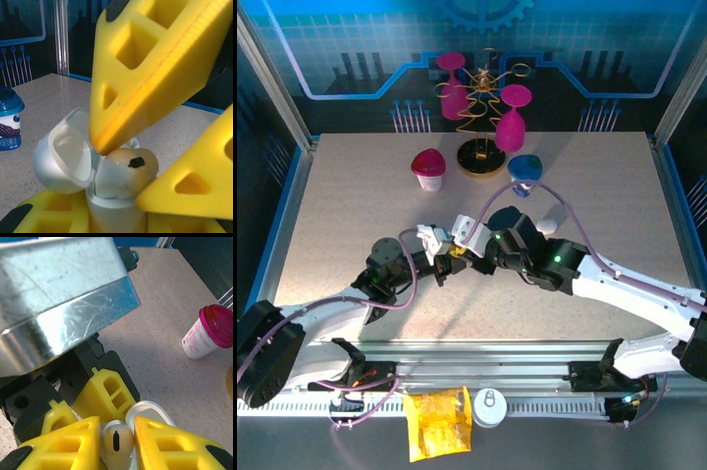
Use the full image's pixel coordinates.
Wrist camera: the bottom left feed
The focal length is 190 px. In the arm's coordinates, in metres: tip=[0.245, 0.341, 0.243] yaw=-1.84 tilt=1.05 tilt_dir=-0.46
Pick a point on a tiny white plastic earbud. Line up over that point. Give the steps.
Tiny white plastic earbud: pixel (116, 443)
Going straight down, the gripper lands at: (117, 425)
Gap right in the picture ≈ -0.001 m
Gap up in the picture ≈ -0.008 m
Picture right, in the arm's axes = (cos(yaw), sin(yaw)) = (cos(-1.84), sin(-1.84)) = (-0.266, -0.964)
Picture up, in the arm's axes = (-sin(yaw), cos(yaw)) = (0.964, -0.266)
Move = gap right × picture right + gap up × picture up = -0.001 × (-0.266, -0.964) + (-0.008) × (0.964, -0.266) = (-0.007, 0.003) m
Target = tip + move = (0.245, 0.341) + (-0.007, 0.003) = (0.238, 0.344) m
Distance to move = √((-0.007)² + 0.003²) = 0.008 m
Already lined up (within 0.02 m)? 0.008 < 0.02, so yes
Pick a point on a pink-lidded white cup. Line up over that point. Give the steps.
Pink-lidded white cup: pixel (211, 332)
Going straight down, the gripper lands at: (117, 425)
Gap right in the picture ≈ 0.233 m
Gap up in the picture ≈ 0.207 m
Picture right, in the arm's axes = (cos(yaw), sin(yaw)) = (cos(-1.84), sin(-1.84)) = (-0.266, -0.964)
Picture up, in the arm's axes = (-sin(yaw), cos(yaw)) = (0.964, -0.266)
Move = gap right × picture right + gap up × picture up = 0.233 × (-0.266, -0.964) + 0.207 × (0.964, -0.266) = (0.138, -0.280) m
Target = tip + move = (0.245, 0.341) + (0.138, -0.280) = (0.383, 0.061) m
Distance to move = √(0.138² + (-0.280)²) = 0.312 m
Already lined up (within 0.02 m)? 0.312 ≥ 0.02, so no
